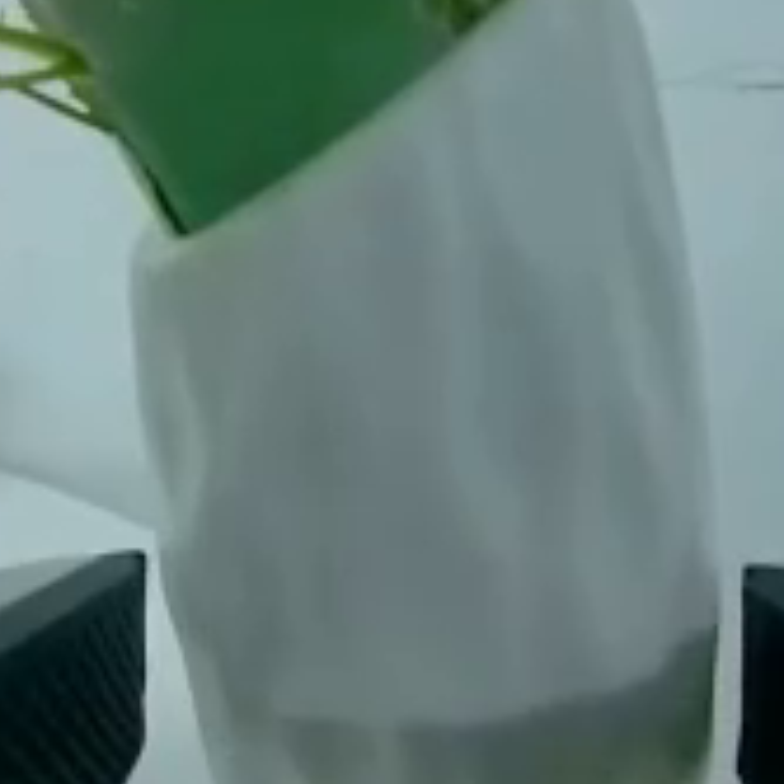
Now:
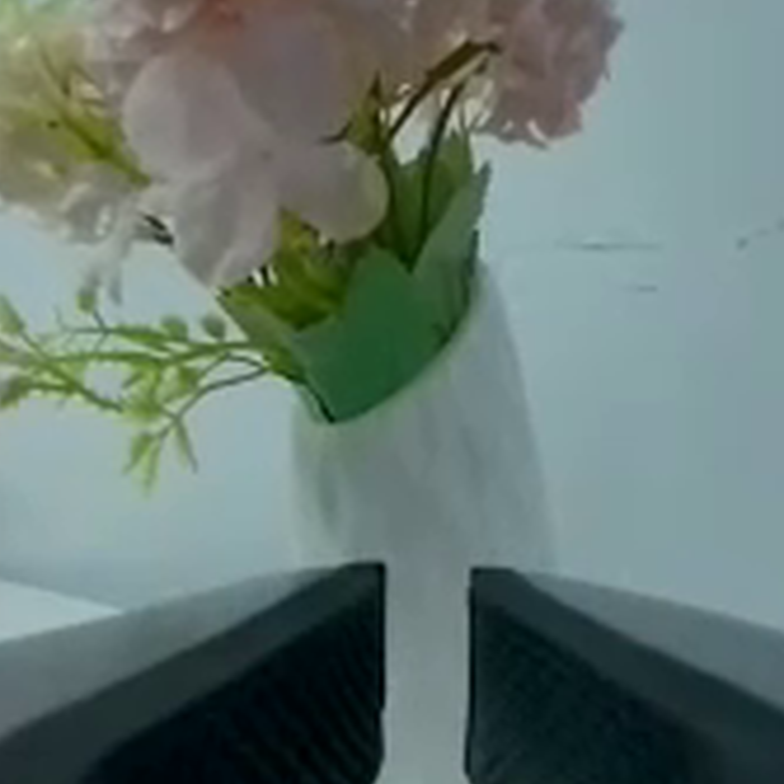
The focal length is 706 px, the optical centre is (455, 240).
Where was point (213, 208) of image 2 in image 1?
moved
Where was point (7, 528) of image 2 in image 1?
[26, 417]
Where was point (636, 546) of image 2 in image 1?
out of view
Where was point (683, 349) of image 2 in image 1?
out of view
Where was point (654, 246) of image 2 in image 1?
out of view
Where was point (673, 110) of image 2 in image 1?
out of view
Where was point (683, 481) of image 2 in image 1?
out of view
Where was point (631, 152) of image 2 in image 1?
out of view
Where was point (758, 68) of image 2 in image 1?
out of view
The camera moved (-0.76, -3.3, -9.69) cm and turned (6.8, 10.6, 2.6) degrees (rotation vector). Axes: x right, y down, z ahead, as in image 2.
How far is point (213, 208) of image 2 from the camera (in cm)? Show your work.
In image 1: it moved, so can't triangulate
Estimated depth ≈ 10.7 cm
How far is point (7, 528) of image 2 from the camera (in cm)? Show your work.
In image 1: (26, 417)
Lens distortion: too large to triangulate
Estimated depth ≈ 37.9 cm
